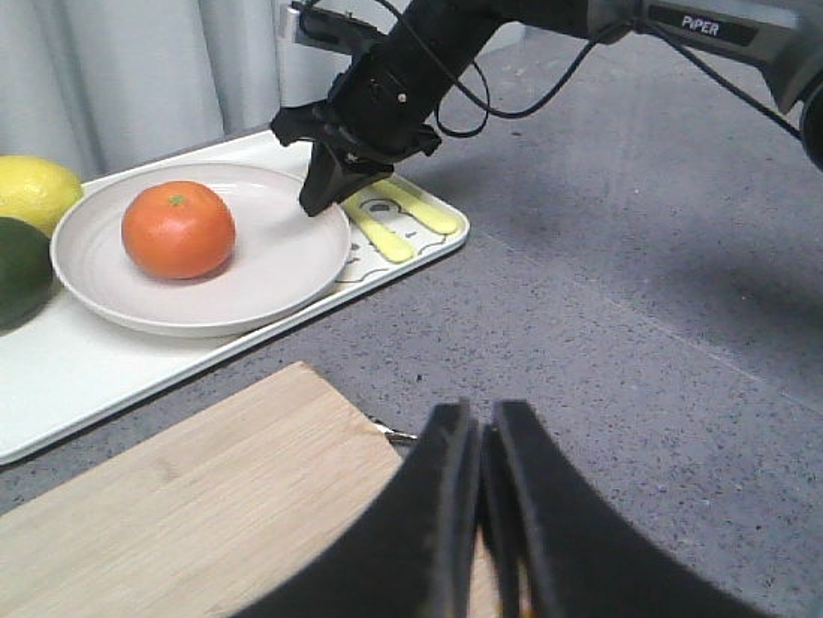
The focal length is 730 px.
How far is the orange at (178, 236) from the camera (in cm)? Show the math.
Physical size ≈ 7.0 cm
Opposite edges: (178, 181), (178, 277)
Apparent size = 277 - 181 = 96 px
Distance = focal length · physical size / apparent size = 730 · 7.0 / 96 = 53.2 cm
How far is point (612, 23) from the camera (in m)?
0.439
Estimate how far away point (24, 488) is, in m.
0.385
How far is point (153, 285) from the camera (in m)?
0.526
